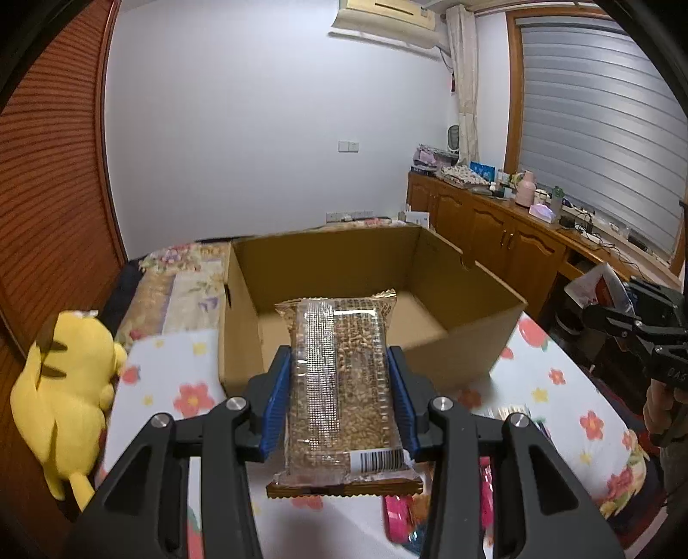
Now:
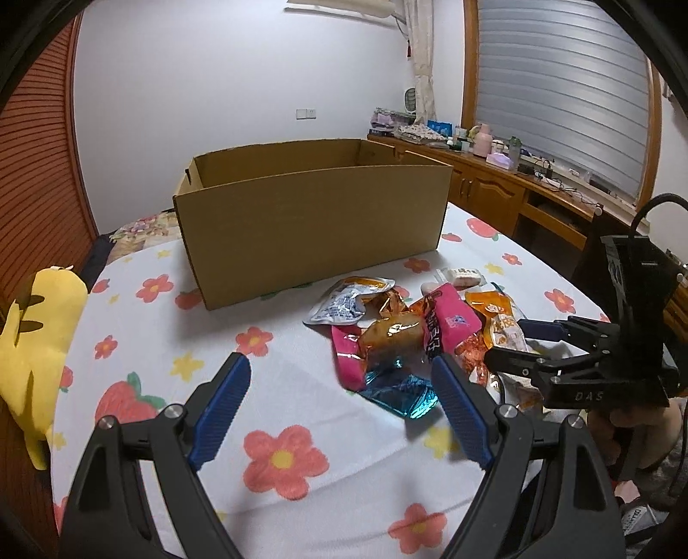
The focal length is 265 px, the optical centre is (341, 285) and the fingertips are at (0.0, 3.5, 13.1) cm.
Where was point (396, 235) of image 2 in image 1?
[455, 371]
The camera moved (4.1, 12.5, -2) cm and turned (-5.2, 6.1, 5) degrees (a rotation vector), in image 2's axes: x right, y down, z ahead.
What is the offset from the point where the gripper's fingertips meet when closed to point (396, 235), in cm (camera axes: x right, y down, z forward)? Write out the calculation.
Match in image 1: (455, 371)
Lens distortion: too large to triangulate
Estimated depth ~ 30.1 cm
Right of the camera ~ 6.4 cm
Down from the camera ~ -5.9 cm
Offset = (right, down, depth) - fingertips = (6.4, -5.9, 30.1) - (0.0, 3.5, 13.1) = (6.4, -9.4, 17.0) cm
Between the fingers? no
